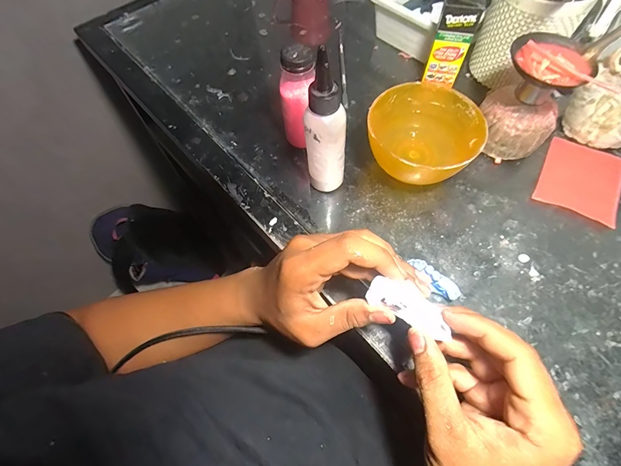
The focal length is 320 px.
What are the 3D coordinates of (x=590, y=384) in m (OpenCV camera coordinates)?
(0.227, 0.123, 0.260)

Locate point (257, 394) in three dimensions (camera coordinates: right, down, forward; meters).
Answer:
(-0.045, 0.136, 0.271)

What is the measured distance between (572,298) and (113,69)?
2.071 ft

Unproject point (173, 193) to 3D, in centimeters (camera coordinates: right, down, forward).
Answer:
(-43.3, -12.6, 101.3)

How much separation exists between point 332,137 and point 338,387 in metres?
0.231

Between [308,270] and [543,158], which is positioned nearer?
[308,270]

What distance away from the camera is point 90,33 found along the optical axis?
19.22 inches

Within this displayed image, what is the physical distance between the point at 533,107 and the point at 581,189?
0.102 meters

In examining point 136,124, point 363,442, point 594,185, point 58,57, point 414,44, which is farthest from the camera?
point 136,124

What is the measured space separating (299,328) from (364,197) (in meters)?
0.165

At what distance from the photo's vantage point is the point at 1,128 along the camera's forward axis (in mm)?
667

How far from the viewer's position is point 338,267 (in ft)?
0.721

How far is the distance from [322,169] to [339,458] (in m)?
0.248

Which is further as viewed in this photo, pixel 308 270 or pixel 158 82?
pixel 158 82

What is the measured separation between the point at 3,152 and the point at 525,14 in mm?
968

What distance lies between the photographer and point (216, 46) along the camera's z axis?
467 millimetres

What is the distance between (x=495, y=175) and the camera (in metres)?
0.357

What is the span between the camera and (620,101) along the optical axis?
0.312 meters

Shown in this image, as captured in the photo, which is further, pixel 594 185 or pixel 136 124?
pixel 136 124

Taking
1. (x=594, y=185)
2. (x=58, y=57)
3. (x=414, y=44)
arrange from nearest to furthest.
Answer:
(x=594, y=185) → (x=414, y=44) → (x=58, y=57)

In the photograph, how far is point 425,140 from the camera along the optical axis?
35.0cm

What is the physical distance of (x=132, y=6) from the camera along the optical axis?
52.0 centimetres

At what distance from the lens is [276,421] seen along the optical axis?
259mm
